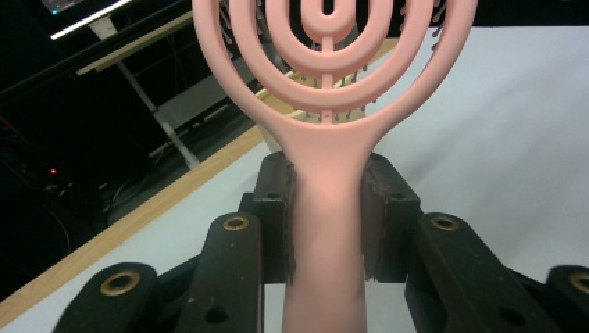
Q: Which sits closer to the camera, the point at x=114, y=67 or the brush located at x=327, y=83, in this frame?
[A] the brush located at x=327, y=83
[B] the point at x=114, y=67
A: [A] the brush located at x=327, y=83
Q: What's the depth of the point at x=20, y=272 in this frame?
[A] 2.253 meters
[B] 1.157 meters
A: [B] 1.157 meters
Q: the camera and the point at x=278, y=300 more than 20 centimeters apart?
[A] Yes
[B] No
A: [A] Yes
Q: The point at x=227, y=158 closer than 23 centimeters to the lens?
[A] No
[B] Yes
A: [A] No
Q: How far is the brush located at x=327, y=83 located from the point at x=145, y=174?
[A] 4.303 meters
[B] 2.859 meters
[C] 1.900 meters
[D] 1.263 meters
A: [C] 1.900 meters
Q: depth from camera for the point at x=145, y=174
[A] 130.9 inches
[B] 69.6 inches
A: [B] 69.6 inches
